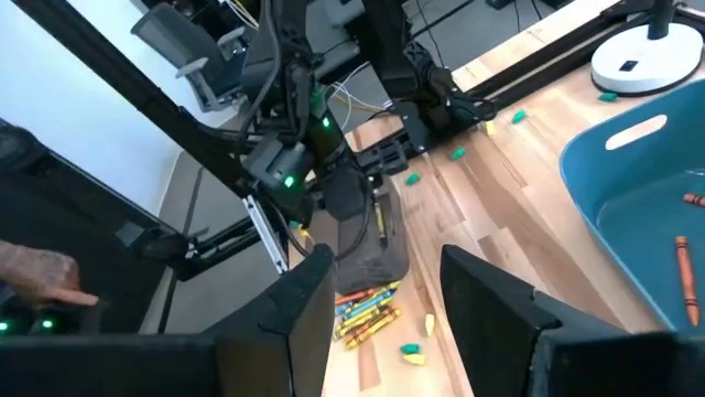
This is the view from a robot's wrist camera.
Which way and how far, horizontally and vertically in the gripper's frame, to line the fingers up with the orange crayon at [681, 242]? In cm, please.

right 32.5 cm / down 11.6 cm

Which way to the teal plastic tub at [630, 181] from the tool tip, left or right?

right

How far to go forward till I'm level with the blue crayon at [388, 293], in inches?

13.2 in

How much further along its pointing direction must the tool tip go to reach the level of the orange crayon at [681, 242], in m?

0.234 m

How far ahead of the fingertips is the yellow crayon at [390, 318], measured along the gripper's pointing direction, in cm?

30.2 cm

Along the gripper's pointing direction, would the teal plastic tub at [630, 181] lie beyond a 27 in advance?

nope

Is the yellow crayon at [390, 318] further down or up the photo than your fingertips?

down

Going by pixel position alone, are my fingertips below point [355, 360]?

nope

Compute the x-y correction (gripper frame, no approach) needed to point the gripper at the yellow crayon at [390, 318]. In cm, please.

right 3.2 cm / down 26.6 cm

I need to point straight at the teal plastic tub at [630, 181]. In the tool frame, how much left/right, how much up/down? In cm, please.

right 30.7 cm / down 7.0 cm

